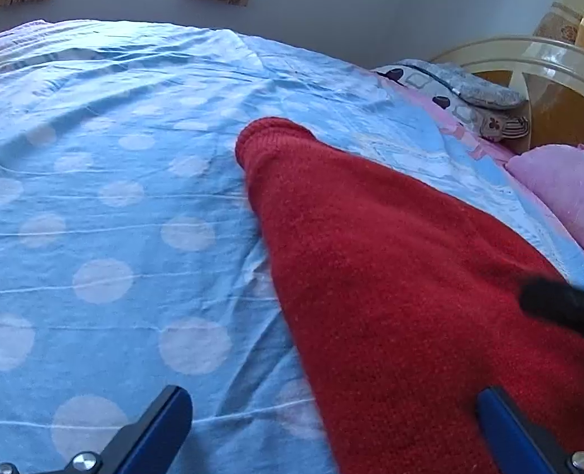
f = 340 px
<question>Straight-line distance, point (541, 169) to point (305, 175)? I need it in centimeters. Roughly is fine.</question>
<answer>72 centimeters</answer>
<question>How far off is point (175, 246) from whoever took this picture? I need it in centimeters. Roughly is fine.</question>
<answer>17 centimeters</answer>
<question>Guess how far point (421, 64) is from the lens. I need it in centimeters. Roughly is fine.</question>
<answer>120 centimeters</answer>
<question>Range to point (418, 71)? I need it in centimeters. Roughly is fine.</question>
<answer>118 centimeters</answer>
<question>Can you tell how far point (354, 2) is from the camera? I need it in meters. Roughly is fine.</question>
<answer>1.71 meters</answer>
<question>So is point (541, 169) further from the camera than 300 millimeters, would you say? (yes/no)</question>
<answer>Yes</answer>
